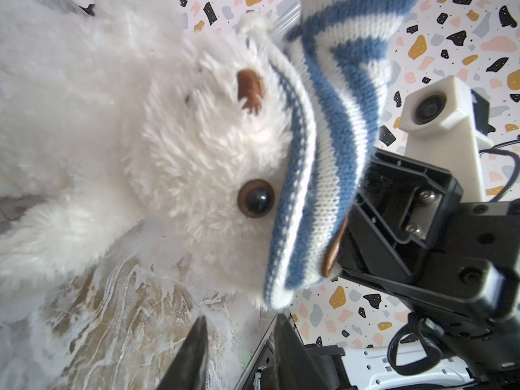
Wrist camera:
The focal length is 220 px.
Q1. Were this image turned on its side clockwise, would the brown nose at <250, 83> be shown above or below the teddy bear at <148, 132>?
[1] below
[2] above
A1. [1] below

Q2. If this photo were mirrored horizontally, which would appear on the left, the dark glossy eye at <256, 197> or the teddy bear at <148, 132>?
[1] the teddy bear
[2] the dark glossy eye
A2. [2] the dark glossy eye

